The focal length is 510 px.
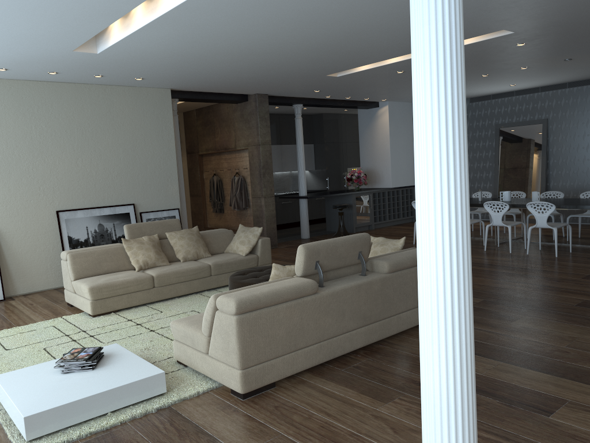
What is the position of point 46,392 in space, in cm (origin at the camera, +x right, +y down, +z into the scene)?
(-162, 112, 334)

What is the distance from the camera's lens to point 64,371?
3.64 m

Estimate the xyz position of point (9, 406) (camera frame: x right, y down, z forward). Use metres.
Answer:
(-1.86, 1.20, 3.32)

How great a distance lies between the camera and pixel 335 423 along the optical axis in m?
3.08

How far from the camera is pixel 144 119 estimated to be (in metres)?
8.29

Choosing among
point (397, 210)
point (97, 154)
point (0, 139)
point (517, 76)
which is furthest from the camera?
point (397, 210)

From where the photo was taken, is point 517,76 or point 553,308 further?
point 517,76

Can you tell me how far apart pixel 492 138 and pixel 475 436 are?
11.6m

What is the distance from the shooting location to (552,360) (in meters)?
3.82

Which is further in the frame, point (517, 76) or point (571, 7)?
point (517, 76)

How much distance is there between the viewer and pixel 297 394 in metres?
3.51

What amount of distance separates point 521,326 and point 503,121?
8.51 meters

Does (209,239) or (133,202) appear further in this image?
(133,202)

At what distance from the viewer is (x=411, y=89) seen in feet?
34.3

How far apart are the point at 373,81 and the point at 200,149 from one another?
4.36 metres

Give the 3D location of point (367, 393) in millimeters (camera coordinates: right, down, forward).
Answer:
(489, 1162, 3453)

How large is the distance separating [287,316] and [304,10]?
287 centimetres

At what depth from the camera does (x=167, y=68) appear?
22.8 feet

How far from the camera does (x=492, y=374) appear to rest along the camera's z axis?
364 cm

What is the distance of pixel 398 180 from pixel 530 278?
21.1ft

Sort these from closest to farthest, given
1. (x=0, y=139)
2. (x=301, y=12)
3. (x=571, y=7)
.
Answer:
1. (x=301, y=12)
2. (x=571, y=7)
3. (x=0, y=139)

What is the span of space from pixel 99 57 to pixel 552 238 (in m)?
8.01

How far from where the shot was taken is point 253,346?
3.48m
